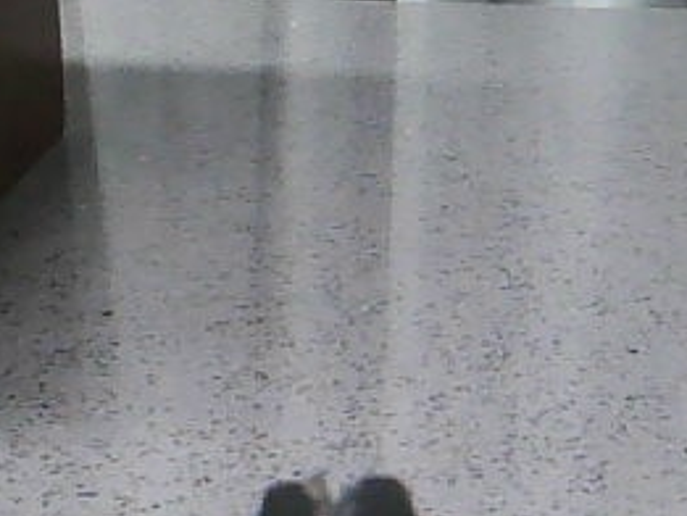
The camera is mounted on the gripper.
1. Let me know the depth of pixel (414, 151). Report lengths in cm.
~50.1 centimetres
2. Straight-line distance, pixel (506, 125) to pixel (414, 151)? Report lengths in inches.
~2.1 inches
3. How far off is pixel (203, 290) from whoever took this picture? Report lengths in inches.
~15.1 inches
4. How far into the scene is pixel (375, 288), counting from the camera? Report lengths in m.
~0.389 metres
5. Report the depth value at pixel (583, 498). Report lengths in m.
~0.290 metres
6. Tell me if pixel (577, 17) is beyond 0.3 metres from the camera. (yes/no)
Yes
